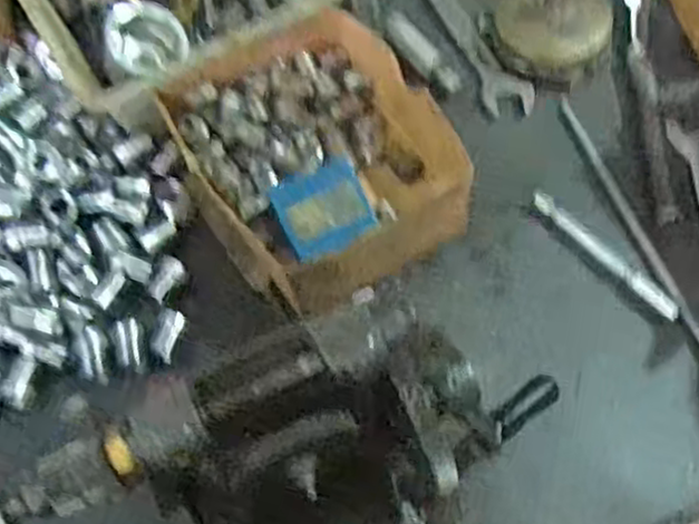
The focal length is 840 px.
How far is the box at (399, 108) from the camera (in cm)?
49.9
